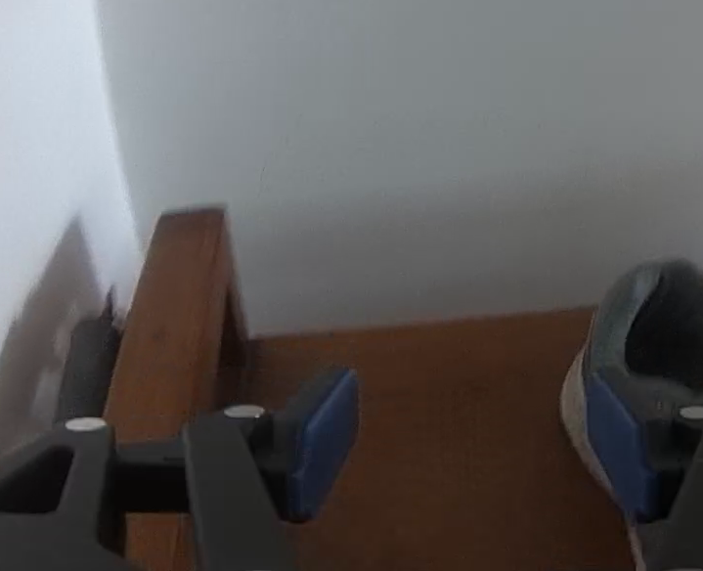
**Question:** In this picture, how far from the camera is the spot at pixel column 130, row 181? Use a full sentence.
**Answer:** Along the camera's viewing axis, the spot at pixel column 130, row 181 is 17.6 inches out.

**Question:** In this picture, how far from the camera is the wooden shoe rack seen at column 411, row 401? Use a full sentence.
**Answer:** Along the camera's viewing axis, the wooden shoe rack seen at column 411, row 401 is 14.0 inches out.

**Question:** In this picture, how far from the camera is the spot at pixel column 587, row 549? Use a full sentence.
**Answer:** Along the camera's viewing axis, the spot at pixel column 587, row 549 is 11.0 inches out.

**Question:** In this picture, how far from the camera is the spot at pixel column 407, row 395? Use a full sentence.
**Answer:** Along the camera's viewing axis, the spot at pixel column 407, row 395 is 14.2 inches out.

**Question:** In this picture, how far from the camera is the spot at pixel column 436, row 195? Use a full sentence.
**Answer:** Along the camera's viewing axis, the spot at pixel column 436, row 195 is 18.1 inches out.

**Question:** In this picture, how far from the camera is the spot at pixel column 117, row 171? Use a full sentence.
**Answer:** Along the camera's viewing axis, the spot at pixel column 117, row 171 is 17.3 inches out.

